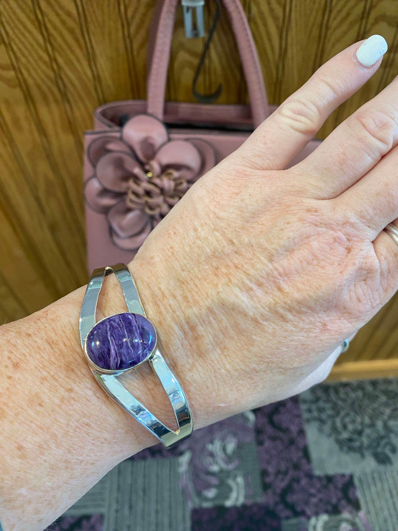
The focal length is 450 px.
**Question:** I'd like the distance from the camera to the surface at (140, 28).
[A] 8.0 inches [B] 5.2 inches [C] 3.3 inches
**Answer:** A

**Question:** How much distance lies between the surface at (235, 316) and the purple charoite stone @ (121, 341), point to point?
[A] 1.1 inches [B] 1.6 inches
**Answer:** B

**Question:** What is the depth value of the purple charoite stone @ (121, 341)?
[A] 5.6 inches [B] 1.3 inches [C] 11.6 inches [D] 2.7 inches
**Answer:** A

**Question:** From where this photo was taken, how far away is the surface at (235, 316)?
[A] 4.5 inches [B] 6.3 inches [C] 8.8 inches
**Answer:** B

